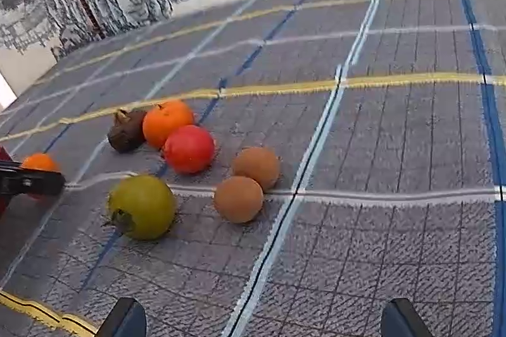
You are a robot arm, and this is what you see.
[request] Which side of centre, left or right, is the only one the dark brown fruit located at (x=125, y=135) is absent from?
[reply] right
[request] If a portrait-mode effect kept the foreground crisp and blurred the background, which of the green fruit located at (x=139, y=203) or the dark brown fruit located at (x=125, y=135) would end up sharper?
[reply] the green fruit
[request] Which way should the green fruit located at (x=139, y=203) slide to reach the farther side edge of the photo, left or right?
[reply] right
